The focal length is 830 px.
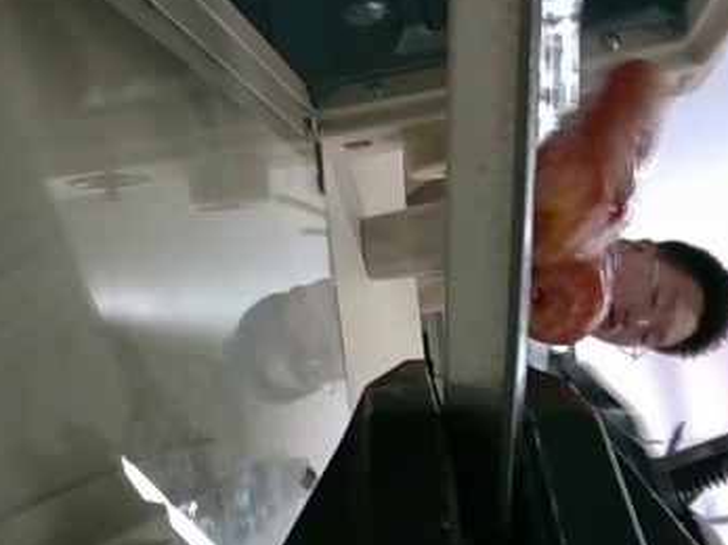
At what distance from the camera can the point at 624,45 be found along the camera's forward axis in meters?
0.316

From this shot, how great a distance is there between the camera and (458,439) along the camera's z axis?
0.230ft

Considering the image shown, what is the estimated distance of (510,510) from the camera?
0.067 metres

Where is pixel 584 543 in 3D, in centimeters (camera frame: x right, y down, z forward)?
(1.6, 2.0, 5.9)

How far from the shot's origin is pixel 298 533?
0.066 m

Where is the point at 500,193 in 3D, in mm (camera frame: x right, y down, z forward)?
(11, -6, 66)

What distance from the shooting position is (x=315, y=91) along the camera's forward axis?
34.5 centimetres

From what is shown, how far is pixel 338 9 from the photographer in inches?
13.18

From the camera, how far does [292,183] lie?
1.059 feet

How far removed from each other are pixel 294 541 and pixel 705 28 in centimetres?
28.5

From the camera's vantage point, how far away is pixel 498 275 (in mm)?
67

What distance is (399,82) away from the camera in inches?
13.46

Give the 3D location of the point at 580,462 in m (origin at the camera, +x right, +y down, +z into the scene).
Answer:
(0.017, 0.015, 0.065)
